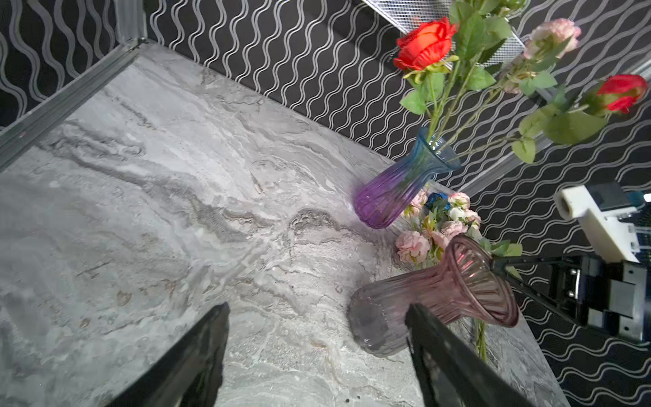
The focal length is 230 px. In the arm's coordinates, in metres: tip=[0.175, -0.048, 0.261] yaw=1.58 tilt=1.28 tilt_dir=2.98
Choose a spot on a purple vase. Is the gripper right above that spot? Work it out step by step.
Purple vase: pixel (387, 194)
Going straight down, the gripper lands at: (211, 387)
Offset right in the image ≈ 0.249 m
Offset up in the image ≈ 0.308 m
Image right, in the arm's axes = (cos(yaw), sin(yaw)) = (cos(1.58), sin(1.58)) = (-0.009, 1.000)
Image up, in the arm's axes = (-sin(yaw), cos(yaw)) = (-1.000, -0.009)
Move = offset right * image right + offset up * image up = 0.249 * (-0.009, 1.000) + 0.308 * (-1.000, -0.009) = (-0.310, 0.246) m
Goal = tip + move = (0.175, -0.048) + (-0.310, 0.246) = (-0.135, 0.198) m
Length of the move = sqrt((-0.310)^2 + 0.246^2) = 0.396 m
Lined up (within 0.02 m)? 0.396 >= 0.02, so no
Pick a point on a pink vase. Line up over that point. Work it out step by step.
Pink vase: pixel (457, 287)
Going straight down, the gripper lands at: (211, 387)
Offset right in the image ≈ 0.194 m
Offset up in the image ≈ 0.069 m
Image right, in the arm's axes = (cos(yaw), sin(yaw)) = (cos(1.58), sin(1.58)) = (-0.009, 1.000)
Image up, in the arm's axes = (-sin(yaw), cos(yaw)) = (-1.000, -0.009)
Move = offset right * image right + offset up * image up = 0.194 * (-0.009, 1.000) + 0.069 * (-1.000, -0.009) = (-0.071, 0.193) m
Goal = tip + move = (0.175, -0.048) + (-0.071, 0.193) = (0.104, 0.145) m
Length of the move = sqrt((-0.071)^2 + 0.193^2) = 0.206 m
Lined up to begin with (within 0.02 m)? 0.206 >= 0.02, so no
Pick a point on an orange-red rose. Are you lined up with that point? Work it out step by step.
Orange-red rose: pixel (426, 44)
Going straight down, the gripper lands at: (211, 387)
Offset right in the image ≈ 0.121 m
Offset up in the image ≈ 0.321 m
Image right, in the arm's axes = (cos(yaw), sin(yaw)) = (cos(1.58), sin(1.58)) = (-0.009, 1.000)
Image up, in the arm's axes = (-sin(yaw), cos(yaw)) = (-1.000, -0.009)
Move = offset right * image right + offset up * image up = 0.121 * (-0.009, 1.000) + 0.321 * (-1.000, -0.009) = (-0.322, 0.118) m
Goal = tip + move = (0.175, -0.048) + (-0.322, 0.118) = (-0.147, 0.070) m
Length of the move = sqrt((-0.322)^2 + 0.118^2) = 0.343 m
Lined up (within 0.02 m)? 0.343 >= 0.02, so no
